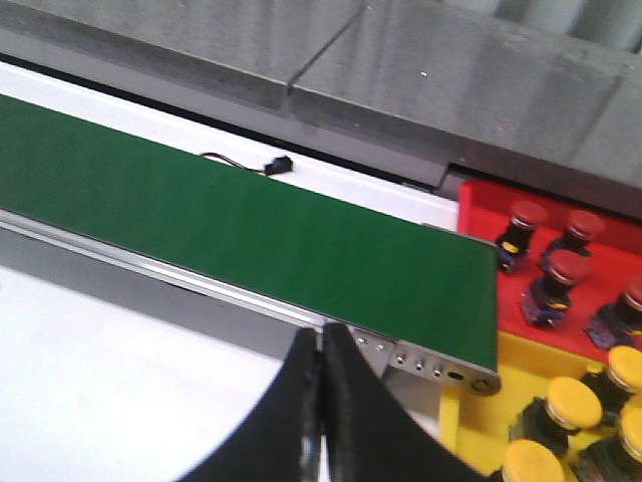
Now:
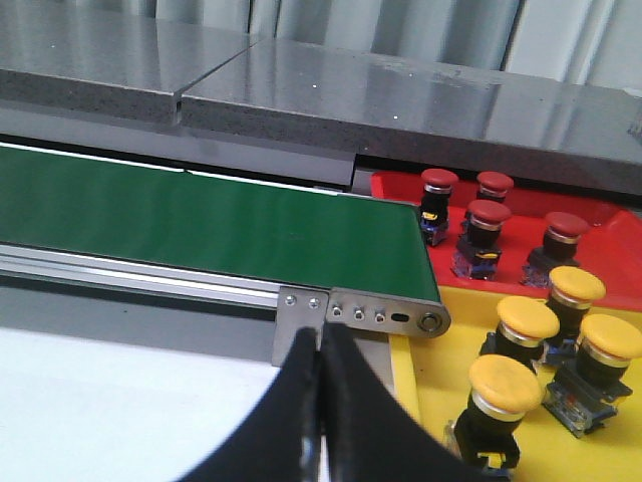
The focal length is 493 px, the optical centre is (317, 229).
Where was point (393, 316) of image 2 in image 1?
[450, 374]
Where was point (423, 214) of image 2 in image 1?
[504, 245]
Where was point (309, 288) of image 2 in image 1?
[378, 336]
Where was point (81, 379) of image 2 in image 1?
[189, 367]
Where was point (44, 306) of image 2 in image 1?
[163, 291]
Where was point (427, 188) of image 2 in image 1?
[514, 221]
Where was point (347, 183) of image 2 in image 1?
[436, 184]
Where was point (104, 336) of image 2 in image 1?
[208, 329]
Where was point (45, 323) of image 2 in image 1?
[164, 309]
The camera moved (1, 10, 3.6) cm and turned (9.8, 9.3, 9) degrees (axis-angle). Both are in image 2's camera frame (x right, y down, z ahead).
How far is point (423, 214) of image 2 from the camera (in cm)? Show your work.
Same point in image 1: (504, 245)
Lens distortion: small
Without the rotation = (504, 245) rotated by (-9.8, -9.3, -9) degrees = (426, 305)
Shift in y = 305 - 214 = 91 px
Pixels from centre = 305 - 229 = 76 px
Depth = (focal length · move down - pixels from centre · move ahead) / shift = (493 · 10 - 76 · 3.6) / 91 = (4930 - 273.6) / 91 = 4656.4 / 91 = 51.2 cm
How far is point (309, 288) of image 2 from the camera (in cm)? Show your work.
Same point in image 1: (378, 336)
Lens distortion: small
Without the rotation = (378, 336) rotated by (-9.8, -9.3, -9) degrees = (322, 422)
Shift in y = 422 - 288 = 134 px
Pixels from centre = 422 - 229 = 193 px
Depth = (focal length · move down - pixels from centre · move ahead) / shift = (493 · 10 - 193 · 3.6) / 134 = (4930 - 694.8) / 134 = 4235.2 / 134 = 31.6 cm
